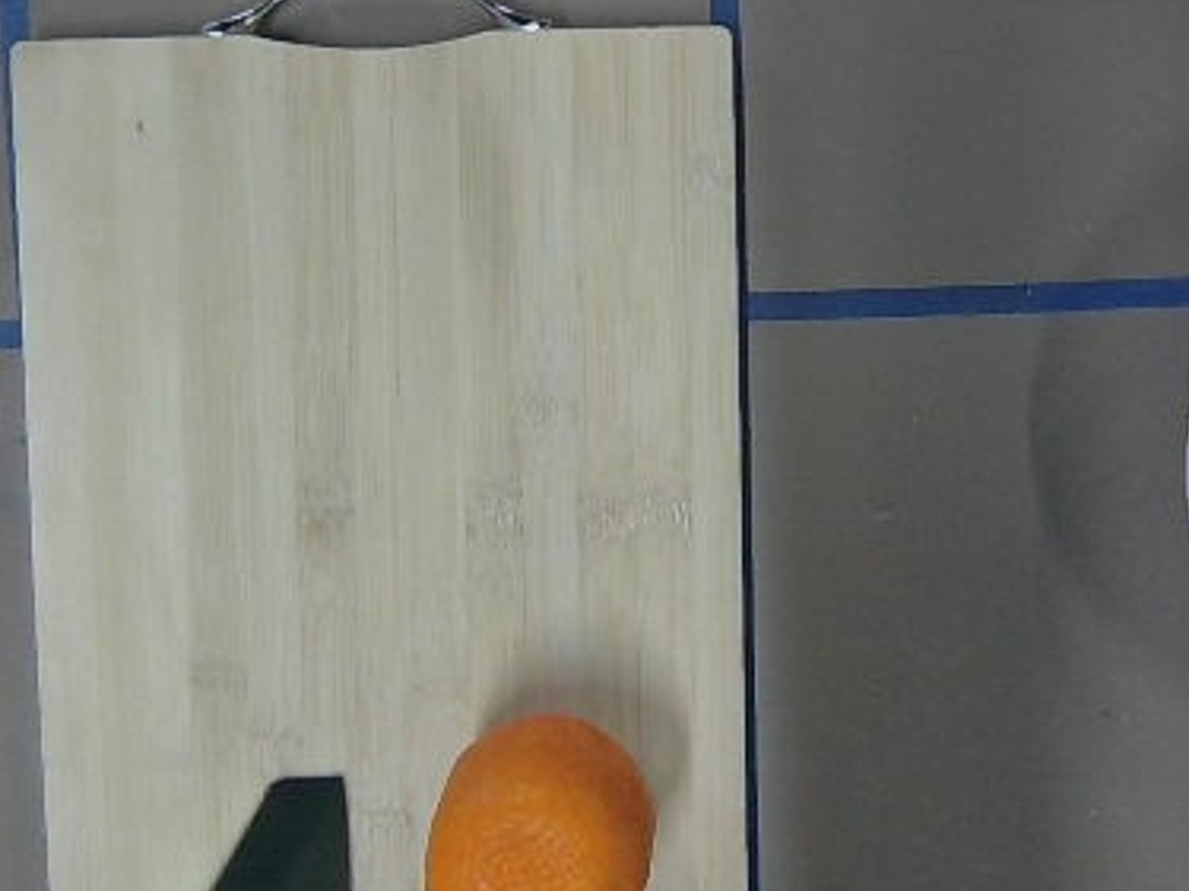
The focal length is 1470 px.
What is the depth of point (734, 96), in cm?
50.3
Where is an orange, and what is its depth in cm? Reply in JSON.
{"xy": [543, 819], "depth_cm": 44.9}
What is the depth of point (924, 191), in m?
0.505
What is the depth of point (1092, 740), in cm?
51.8
